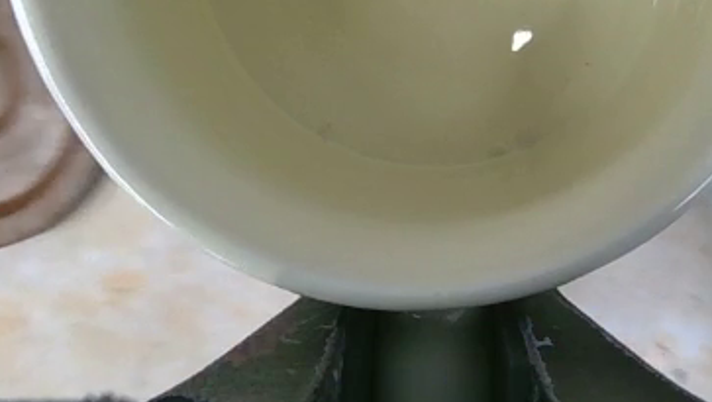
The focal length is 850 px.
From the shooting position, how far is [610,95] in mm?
110

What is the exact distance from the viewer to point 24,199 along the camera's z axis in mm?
294

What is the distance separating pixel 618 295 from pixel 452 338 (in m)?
0.17

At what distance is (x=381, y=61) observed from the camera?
0.398ft

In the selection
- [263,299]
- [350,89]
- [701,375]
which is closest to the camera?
[350,89]

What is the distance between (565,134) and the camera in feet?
0.37

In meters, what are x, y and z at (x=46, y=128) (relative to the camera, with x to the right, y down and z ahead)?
(-0.101, -0.025, 0.291)

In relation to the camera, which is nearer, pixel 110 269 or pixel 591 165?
pixel 591 165

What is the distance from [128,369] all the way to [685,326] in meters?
0.18

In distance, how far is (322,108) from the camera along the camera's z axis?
0.396 feet

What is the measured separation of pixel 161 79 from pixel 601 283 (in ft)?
0.63

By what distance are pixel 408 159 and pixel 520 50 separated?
0.073ft

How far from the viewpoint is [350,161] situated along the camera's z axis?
0.12 meters

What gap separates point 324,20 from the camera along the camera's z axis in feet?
0.40

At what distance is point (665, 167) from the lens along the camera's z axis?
0.09 meters

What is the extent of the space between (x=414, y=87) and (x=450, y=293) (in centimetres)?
3.6

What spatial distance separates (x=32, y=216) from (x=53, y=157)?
0.02 meters

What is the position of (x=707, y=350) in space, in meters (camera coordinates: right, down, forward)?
(0.111, 0.047, 0.260)

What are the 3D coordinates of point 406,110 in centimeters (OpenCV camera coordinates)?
(0.7, -1.3, 12.0)

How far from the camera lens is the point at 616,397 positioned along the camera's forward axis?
0.248 ft

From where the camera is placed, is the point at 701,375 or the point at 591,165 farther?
the point at 701,375

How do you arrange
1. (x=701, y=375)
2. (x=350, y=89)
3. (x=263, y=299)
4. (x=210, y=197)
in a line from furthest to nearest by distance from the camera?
(x=263, y=299) > (x=701, y=375) > (x=350, y=89) > (x=210, y=197)

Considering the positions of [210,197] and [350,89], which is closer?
[210,197]
